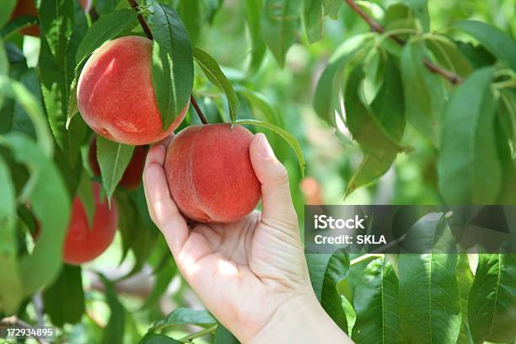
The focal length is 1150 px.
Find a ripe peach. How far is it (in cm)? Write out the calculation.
Position in the image: (122, 93)
Edge pixels: (106, 42), (138, 145)
Span in the image = sqrt((138 - 106)**2 + (145 - 42)**2) = 108 px
Physical span ~ 7.9 cm
Depth = focal length * physical span / span in the image = 1150 * 7.9 / 108 = 84.1 cm
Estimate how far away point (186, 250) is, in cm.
90.9
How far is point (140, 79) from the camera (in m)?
0.840
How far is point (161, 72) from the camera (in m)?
0.820
